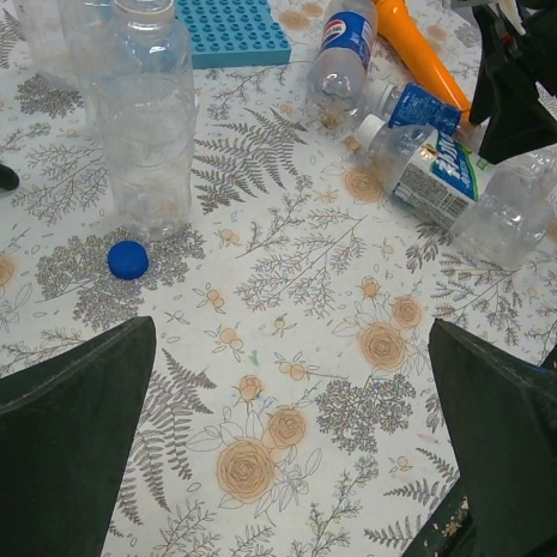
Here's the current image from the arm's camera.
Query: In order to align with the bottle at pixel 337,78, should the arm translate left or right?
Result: right
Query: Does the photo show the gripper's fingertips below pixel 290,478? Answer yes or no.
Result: no
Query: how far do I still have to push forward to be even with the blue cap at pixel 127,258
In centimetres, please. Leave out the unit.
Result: 16.2
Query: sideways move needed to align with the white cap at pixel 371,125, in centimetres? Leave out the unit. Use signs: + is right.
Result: +7.1
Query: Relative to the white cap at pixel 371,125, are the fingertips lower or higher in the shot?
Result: lower
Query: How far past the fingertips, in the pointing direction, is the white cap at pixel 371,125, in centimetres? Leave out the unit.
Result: 31.9
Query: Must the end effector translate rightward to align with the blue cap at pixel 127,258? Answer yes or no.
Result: no
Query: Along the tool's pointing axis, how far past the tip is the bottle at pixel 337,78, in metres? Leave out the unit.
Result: 0.356
